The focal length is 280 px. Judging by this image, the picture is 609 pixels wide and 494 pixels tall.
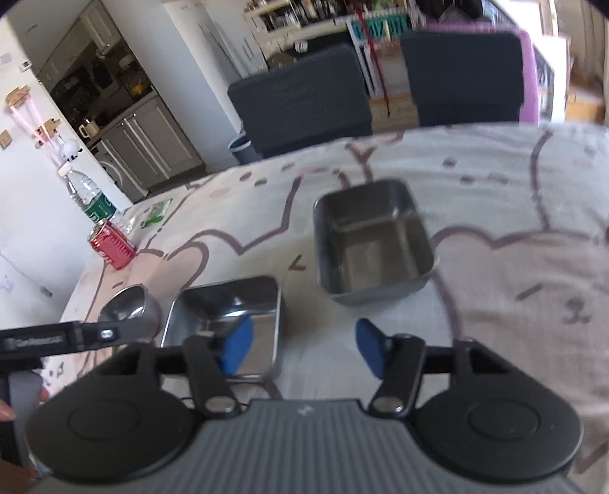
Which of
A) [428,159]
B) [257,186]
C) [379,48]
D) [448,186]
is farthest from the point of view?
[379,48]

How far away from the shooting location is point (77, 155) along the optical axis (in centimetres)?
86.0

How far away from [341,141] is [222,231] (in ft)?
0.819

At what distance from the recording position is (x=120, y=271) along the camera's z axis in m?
0.486

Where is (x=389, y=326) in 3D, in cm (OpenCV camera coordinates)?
(7.8, 6.3, 24.7)

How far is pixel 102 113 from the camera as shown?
7.233 feet

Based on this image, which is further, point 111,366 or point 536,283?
point 536,283

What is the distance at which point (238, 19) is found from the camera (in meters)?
1.635

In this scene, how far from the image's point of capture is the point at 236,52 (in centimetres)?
188.0

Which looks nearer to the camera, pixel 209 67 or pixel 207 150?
pixel 209 67

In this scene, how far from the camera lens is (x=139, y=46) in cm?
137.6

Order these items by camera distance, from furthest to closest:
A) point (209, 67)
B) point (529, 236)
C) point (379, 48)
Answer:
point (209, 67)
point (379, 48)
point (529, 236)

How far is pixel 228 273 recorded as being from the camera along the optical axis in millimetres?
364

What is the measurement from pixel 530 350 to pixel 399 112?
1.928 meters

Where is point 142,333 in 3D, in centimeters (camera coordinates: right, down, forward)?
(-20.9, 9.7, 31.5)

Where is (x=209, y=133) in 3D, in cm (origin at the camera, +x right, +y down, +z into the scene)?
(-75.8, -100.6, 204.3)

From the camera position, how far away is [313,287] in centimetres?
30.4

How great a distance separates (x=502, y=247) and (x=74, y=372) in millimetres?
676

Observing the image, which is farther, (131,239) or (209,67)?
(209,67)

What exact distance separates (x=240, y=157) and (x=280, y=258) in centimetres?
176.9

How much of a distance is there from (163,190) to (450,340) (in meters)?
2.894

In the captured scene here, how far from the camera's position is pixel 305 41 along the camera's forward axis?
4.763 ft

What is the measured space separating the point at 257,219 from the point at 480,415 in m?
0.392
